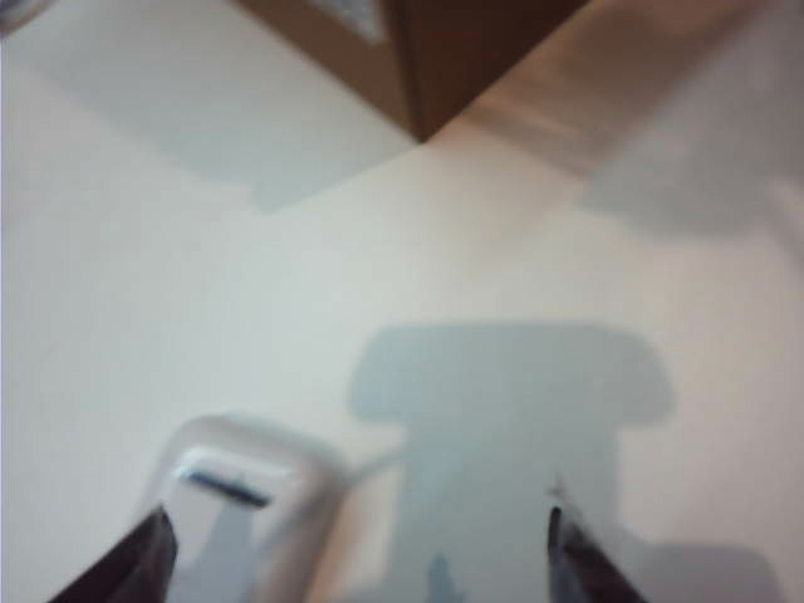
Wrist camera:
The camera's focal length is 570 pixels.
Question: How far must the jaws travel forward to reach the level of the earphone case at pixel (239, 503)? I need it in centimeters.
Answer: 3.0cm

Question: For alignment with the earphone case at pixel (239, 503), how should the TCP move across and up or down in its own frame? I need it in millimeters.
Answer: 32mm left; 28mm down

